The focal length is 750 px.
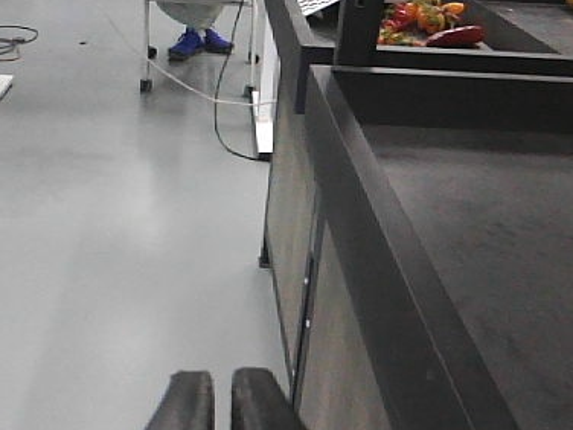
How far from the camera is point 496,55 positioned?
1104 mm

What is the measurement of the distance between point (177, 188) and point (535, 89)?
1.50 metres

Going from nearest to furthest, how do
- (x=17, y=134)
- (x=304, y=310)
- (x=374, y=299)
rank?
(x=374, y=299), (x=304, y=310), (x=17, y=134)

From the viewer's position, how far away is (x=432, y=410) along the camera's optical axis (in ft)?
1.46

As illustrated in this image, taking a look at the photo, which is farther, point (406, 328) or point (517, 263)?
point (517, 263)

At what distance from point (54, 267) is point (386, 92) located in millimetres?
1170

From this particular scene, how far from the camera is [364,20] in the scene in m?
1.00

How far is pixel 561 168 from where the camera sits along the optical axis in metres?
0.94

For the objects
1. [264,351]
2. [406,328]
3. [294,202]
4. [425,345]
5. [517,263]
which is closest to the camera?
[425,345]

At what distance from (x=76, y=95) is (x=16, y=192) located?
3.027ft

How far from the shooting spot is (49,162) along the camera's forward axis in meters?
2.44

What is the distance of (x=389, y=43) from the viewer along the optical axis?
136.6 cm

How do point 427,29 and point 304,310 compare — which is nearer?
point 304,310

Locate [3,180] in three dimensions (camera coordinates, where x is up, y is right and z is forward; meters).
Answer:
(0.108, -0.882, 2.296)

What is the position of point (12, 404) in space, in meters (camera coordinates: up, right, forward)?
(-0.372, -0.534, 1.429)

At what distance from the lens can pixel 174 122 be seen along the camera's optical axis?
2873 mm

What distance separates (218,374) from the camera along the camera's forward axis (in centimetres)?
158.1

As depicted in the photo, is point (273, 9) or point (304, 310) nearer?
point (304, 310)

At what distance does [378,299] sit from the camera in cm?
57.1

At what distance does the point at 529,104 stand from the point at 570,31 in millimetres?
622

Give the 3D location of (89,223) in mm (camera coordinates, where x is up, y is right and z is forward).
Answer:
(-23, -561, 2105)

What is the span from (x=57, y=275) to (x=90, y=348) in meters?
0.31

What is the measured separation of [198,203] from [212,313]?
581 mm
